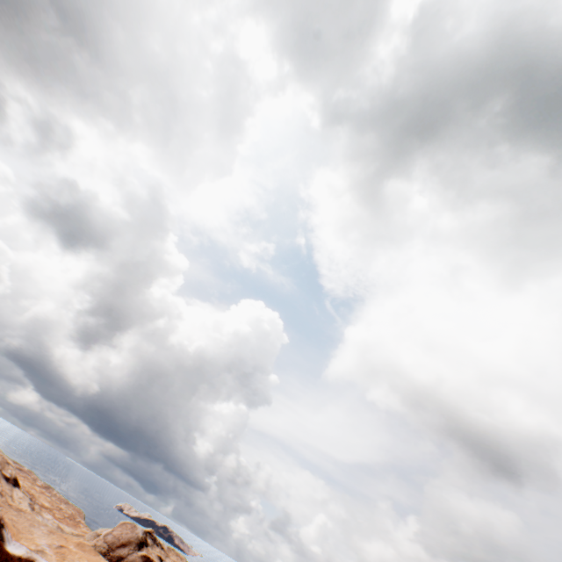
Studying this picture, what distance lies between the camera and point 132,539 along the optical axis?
3897 centimetres

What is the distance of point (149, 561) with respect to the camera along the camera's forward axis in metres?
36.4

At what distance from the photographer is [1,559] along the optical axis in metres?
19.2

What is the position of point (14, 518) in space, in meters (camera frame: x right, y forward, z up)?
(-24.11, 25.42, -21.49)

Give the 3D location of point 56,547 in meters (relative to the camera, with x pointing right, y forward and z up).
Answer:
(-19.16, 24.00, -22.76)

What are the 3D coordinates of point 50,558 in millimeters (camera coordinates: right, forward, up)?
(-18265, 22266, -21953)

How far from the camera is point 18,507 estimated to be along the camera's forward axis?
2797cm

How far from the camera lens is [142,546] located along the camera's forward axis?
3869cm

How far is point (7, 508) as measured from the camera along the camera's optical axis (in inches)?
1036

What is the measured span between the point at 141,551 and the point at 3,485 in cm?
2046

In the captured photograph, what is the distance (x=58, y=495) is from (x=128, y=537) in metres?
20.8

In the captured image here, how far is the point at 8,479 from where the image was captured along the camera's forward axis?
29.9 metres

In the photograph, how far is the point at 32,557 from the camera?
19.9 metres

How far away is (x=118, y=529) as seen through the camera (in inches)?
1588
